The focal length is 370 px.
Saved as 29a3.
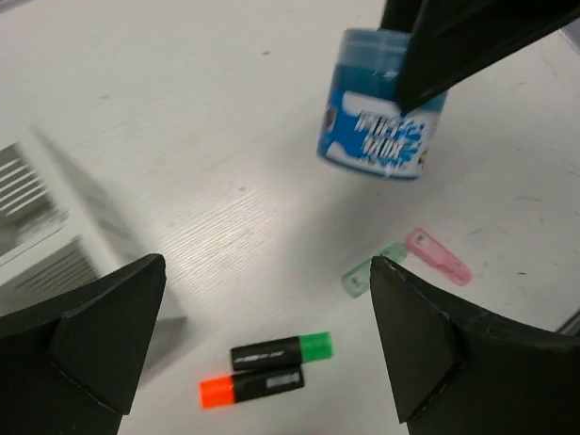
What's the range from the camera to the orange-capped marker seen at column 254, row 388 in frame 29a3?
~36.4 cm

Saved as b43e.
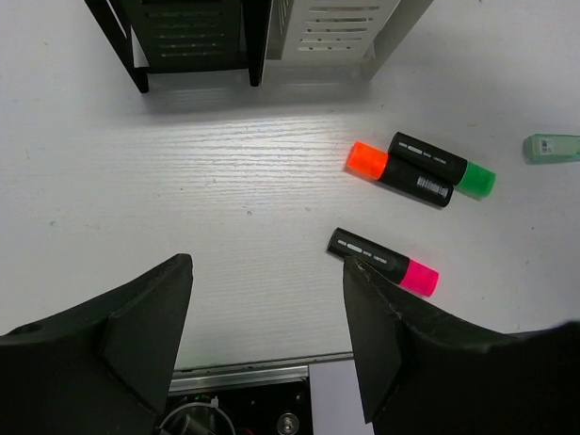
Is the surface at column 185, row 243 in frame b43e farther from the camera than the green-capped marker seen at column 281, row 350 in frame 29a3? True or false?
false

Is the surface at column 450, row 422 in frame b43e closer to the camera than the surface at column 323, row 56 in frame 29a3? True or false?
true

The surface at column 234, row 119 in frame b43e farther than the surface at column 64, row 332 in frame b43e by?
~27.2 cm

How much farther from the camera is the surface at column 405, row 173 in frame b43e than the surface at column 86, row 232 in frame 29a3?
7.5 cm

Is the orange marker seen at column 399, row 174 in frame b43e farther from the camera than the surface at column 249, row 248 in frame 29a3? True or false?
false

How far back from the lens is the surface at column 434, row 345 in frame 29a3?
~8.8 cm

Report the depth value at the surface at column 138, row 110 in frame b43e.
~33.0 cm

